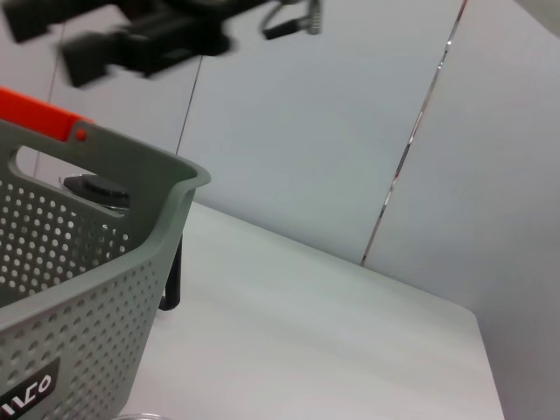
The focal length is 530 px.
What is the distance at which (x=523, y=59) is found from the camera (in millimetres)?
783

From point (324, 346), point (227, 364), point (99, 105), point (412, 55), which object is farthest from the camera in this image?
point (99, 105)

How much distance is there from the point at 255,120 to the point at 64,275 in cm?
52.3

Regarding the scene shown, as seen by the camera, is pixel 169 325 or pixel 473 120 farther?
pixel 473 120

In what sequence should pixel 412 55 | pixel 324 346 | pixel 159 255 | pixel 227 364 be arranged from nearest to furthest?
pixel 159 255
pixel 227 364
pixel 324 346
pixel 412 55

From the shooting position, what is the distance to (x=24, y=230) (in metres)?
0.437

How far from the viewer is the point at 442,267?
0.877 meters

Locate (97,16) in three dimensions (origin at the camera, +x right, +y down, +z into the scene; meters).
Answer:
(-0.283, -0.317, 0.866)

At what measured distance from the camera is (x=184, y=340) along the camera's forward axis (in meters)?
0.517

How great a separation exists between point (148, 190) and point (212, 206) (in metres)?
0.547

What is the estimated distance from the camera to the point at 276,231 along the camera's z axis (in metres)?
0.930

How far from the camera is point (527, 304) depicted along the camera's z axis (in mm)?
860

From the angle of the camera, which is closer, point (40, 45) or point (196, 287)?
point (196, 287)

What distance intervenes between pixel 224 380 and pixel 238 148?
506 millimetres

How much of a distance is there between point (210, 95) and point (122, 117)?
0.170 m

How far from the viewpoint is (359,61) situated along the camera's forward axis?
835mm

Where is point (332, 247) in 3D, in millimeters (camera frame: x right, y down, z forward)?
(102, 58, 913)

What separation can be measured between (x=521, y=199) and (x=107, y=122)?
704mm

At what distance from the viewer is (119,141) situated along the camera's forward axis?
0.402 m

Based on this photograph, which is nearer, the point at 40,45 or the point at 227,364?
the point at 227,364

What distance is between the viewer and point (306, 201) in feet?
2.970

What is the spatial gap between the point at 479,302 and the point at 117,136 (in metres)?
0.685

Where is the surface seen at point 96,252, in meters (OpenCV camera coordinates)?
(-0.139, 0.031, 0.423)
